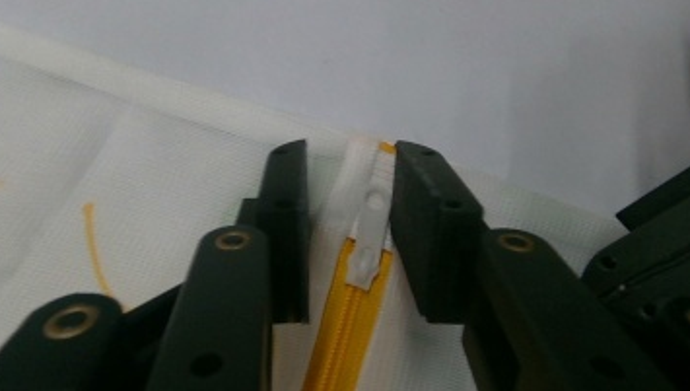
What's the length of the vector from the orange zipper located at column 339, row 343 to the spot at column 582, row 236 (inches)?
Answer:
2.5
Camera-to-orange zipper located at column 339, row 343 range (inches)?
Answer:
3.8
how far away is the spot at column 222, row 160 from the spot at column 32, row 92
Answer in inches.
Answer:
2.2
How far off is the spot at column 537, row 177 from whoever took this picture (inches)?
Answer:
4.8
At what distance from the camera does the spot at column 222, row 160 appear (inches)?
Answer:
4.4
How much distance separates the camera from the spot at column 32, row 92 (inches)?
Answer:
4.4
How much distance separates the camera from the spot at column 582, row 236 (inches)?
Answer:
4.1
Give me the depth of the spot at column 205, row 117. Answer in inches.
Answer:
4.5
